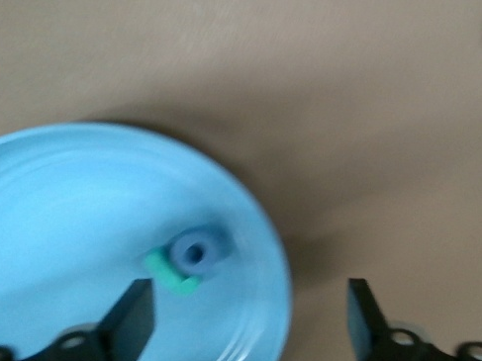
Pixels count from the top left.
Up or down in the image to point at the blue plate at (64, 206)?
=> up
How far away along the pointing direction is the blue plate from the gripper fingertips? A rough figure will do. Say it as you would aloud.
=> thirty-eight millimetres
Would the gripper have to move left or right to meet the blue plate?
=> left
